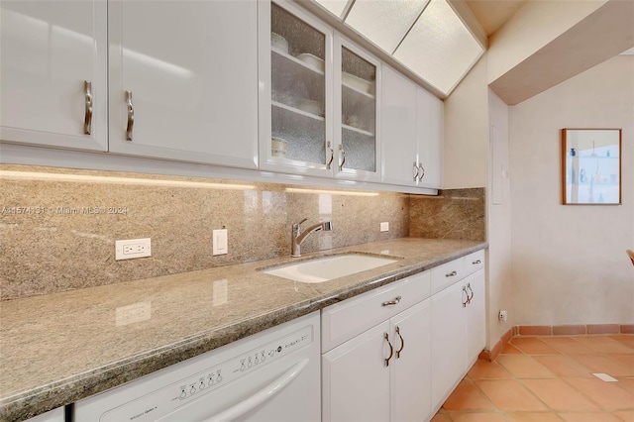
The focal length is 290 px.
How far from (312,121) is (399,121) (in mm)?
816

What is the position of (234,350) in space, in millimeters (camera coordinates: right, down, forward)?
(-200, 336, 703)

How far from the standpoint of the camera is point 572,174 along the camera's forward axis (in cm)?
278

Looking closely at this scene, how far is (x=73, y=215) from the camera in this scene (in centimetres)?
98

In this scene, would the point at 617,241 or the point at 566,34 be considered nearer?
the point at 566,34

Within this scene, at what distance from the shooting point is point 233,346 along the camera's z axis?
701 mm

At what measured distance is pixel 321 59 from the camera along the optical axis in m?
1.48

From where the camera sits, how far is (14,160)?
2.33 ft

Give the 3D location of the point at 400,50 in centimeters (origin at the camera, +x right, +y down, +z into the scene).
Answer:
(53, -102, 184)

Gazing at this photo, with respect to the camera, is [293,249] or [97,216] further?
[293,249]

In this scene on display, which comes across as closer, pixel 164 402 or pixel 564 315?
pixel 164 402

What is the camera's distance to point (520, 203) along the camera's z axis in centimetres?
284

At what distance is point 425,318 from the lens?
150cm

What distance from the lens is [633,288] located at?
277 cm

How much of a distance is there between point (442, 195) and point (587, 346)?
1.88 metres

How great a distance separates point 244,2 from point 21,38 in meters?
0.73

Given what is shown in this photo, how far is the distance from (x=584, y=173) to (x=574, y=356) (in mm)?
1651

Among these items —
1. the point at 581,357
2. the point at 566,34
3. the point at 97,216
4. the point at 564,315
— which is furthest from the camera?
the point at 564,315

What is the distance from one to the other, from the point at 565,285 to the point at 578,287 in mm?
117

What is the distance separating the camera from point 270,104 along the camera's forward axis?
1.24m

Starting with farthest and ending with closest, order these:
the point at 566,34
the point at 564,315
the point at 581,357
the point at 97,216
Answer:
1. the point at 564,315
2. the point at 581,357
3. the point at 566,34
4. the point at 97,216

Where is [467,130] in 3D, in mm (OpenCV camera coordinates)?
(1241, -668, 2408)

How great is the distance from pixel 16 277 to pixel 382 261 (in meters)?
1.53
